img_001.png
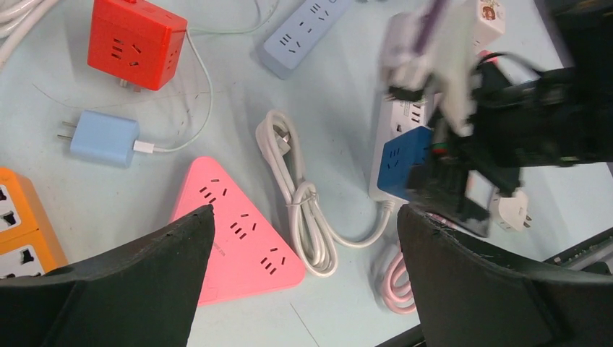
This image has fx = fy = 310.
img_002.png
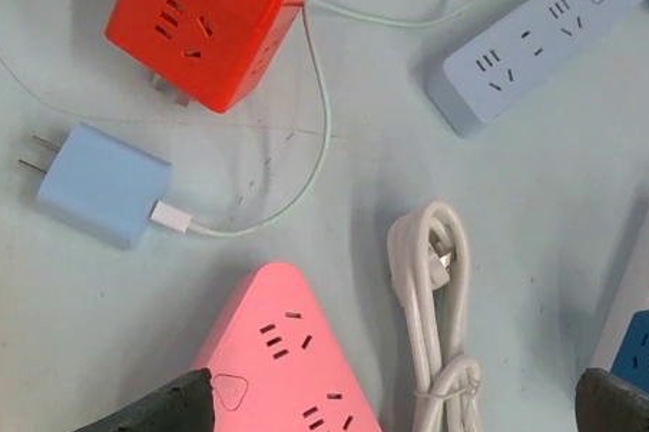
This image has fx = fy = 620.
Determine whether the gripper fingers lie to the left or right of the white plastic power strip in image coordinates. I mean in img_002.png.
Left
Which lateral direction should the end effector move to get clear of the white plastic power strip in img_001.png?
Left
